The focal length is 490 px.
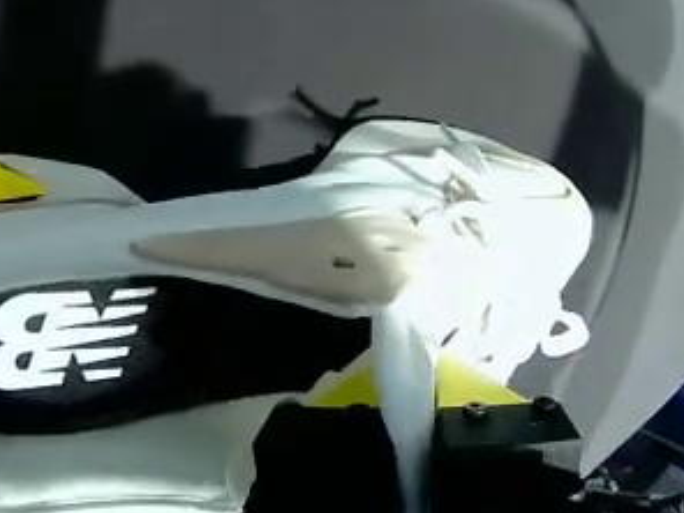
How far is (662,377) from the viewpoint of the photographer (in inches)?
18.92

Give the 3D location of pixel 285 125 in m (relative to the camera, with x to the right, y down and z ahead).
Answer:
(-0.023, -0.050, 0.186)

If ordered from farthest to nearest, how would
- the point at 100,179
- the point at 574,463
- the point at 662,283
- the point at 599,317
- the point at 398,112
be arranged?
1. the point at 662,283
2. the point at 599,317
3. the point at 398,112
4. the point at 100,179
5. the point at 574,463

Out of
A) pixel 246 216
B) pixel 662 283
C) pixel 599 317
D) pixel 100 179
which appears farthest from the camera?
pixel 662 283

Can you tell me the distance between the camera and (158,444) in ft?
0.448

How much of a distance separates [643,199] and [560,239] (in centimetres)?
21.2

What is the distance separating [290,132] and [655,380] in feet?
1.672

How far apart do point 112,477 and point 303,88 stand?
153 millimetres

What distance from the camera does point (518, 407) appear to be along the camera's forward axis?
0.090m

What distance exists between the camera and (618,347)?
38.4 cm

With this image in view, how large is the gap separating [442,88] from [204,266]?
16.2 cm

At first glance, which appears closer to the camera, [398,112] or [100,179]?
[100,179]

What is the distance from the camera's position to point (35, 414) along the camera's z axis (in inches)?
4.93

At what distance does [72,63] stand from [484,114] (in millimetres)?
190

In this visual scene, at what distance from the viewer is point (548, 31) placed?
23.6cm

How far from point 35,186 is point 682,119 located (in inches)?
18.06

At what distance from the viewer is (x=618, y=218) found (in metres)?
0.324

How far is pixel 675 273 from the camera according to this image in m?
0.416

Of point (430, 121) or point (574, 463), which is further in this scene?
point (430, 121)

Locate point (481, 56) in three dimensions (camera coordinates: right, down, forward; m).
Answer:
(0.068, -0.098, 0.220)

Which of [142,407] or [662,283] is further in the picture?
[662,283]

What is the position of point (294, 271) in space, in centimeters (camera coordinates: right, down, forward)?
(-1.0, 0.3, 10.2)

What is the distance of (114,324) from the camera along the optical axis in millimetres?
140
